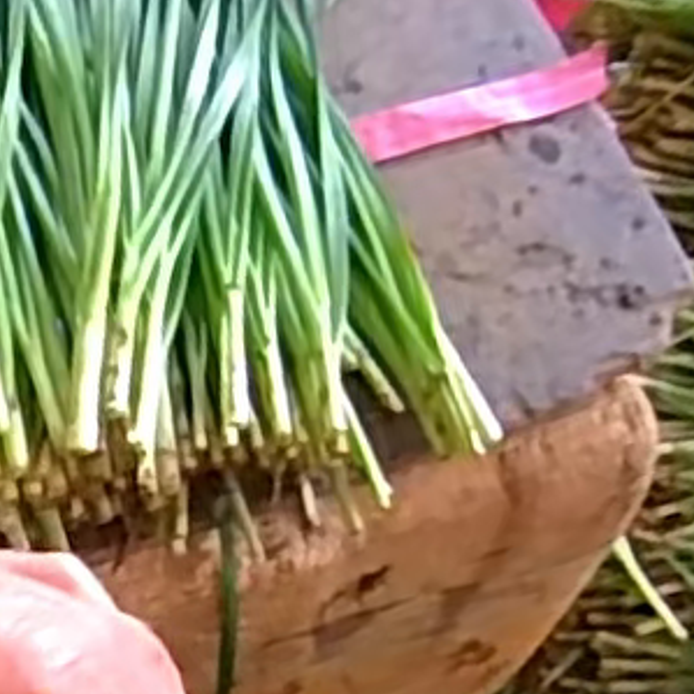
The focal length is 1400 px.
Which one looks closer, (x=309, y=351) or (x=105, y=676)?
(x=105, y=676)

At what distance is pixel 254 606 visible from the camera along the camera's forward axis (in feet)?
1.571

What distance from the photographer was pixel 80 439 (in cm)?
35.7

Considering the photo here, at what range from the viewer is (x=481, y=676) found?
656mm

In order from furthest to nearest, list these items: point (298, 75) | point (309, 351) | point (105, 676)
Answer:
point (298, 75) → point (309, 351) → point (105, 676)

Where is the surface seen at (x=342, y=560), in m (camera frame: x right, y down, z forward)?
(-0.002, 0.072, 0.476)

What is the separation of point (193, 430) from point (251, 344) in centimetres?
3.0

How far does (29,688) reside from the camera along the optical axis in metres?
0.264

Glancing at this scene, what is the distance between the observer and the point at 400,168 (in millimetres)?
517

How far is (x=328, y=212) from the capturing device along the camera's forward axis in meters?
0.450

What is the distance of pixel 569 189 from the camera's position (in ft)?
1.707

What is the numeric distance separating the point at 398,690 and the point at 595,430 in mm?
197

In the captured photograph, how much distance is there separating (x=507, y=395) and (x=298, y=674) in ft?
0.520

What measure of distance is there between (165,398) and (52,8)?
0.468 ft

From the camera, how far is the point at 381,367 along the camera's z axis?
464mm

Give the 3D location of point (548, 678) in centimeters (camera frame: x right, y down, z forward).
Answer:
(10.4, 17.4, 74.7)

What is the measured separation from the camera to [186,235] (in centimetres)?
41.2

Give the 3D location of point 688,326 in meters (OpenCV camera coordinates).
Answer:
(0.164, -0.010, 0.704)

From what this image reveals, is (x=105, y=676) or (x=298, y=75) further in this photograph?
(x=298, y=75)

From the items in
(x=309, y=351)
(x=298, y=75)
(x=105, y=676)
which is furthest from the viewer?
(x=298, y=75)

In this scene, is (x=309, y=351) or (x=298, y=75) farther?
(x=298, y=75)

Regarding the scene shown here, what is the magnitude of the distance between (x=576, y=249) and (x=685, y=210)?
9.44 inches
